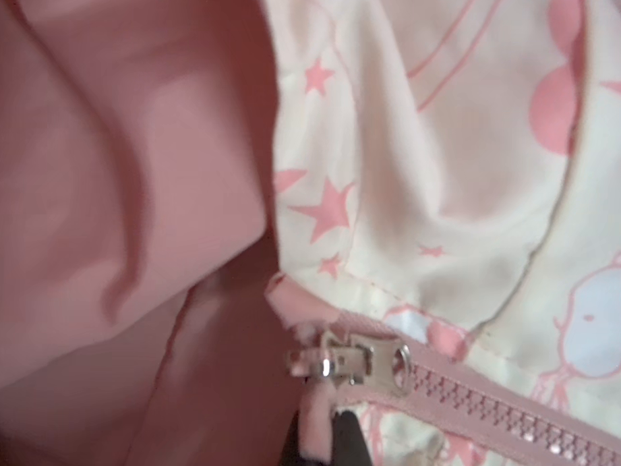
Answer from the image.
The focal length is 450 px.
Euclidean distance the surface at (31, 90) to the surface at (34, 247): 3cm
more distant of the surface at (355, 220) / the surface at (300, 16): The surface at (355, 220)
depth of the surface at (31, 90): 10cm
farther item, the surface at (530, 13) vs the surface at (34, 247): The surface at (34, 247)
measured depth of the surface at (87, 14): 9cm
